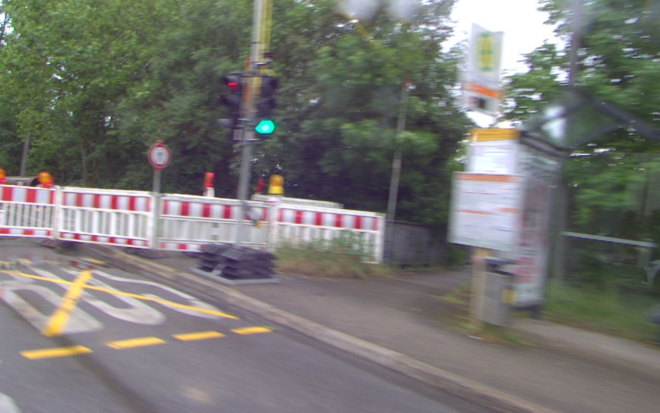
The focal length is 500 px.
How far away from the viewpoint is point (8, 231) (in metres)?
8.79

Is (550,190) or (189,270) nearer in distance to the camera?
(550,190)

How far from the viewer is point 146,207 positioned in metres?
8.65

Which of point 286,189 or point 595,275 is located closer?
point 595,275

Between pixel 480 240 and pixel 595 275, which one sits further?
pixel 595 275

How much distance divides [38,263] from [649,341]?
8.68 meters

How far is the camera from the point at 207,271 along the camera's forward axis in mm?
7579

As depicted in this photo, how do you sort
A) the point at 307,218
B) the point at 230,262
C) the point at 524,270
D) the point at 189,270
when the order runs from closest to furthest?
the point at 524,270
the point at 230,262
the point at 189,270
the point at 307,218

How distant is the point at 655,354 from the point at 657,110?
14.5ft

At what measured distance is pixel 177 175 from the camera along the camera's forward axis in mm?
15066

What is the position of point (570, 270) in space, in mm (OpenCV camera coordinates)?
(4884, 1271, 10963)

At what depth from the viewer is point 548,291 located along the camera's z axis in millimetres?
8979

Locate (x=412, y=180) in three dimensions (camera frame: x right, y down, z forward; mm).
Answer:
(1717, -527, 10843)

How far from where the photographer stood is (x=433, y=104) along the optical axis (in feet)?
38.4

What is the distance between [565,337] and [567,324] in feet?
2.97

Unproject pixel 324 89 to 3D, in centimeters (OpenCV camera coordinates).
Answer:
(-13, -233, 1044)

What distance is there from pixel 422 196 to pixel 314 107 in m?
3.31

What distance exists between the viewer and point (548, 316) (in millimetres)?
7987

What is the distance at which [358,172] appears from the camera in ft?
36.9

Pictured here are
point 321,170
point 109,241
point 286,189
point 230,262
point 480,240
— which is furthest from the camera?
point 286,189

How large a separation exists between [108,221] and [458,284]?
22.2ft

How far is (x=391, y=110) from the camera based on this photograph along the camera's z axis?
10.3 metres

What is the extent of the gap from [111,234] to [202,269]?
3803mm
